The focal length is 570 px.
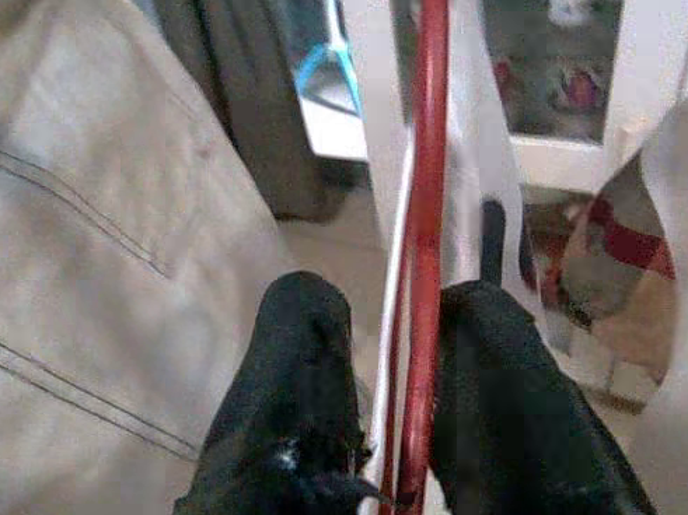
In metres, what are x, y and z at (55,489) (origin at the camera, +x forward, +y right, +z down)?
(0.226, -0.114, 0.092)

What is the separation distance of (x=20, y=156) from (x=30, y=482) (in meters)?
0.133

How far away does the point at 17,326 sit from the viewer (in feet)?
0.736

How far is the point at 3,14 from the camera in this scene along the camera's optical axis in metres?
0.252

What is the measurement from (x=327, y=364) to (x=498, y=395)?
0.021 metres

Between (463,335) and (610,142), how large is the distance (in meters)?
0.575

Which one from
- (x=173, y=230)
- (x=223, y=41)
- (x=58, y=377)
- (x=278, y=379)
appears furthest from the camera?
(x=223, y=41)

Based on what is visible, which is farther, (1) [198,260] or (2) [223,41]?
(2) [223,41]

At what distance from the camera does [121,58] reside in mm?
329

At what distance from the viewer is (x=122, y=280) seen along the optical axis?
287 mm

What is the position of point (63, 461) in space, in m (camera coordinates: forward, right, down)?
(0.231, -0.114, 0.083)

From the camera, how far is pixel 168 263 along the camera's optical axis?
32.8 centimetres

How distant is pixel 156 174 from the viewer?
13.21 inches

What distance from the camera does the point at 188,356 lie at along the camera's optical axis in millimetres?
320

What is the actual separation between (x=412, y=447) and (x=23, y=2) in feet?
0.942

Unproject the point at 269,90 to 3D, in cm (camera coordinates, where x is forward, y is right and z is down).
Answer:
(110.6, -14.6, -32.7)

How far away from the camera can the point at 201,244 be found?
36.4 centimetres

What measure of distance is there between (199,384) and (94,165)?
5.14 inches

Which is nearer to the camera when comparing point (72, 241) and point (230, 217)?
point (72, 241)

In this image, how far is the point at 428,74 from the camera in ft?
0.286

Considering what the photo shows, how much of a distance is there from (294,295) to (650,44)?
553mm

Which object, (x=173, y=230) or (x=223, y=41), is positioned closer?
(x=173, y=230)

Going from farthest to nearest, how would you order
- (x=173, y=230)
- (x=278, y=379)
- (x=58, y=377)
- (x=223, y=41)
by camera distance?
1. (x=223, y=41)
2. (x=173, y=230)
3. (x=58, y=377)
4. (x=278, y=379)
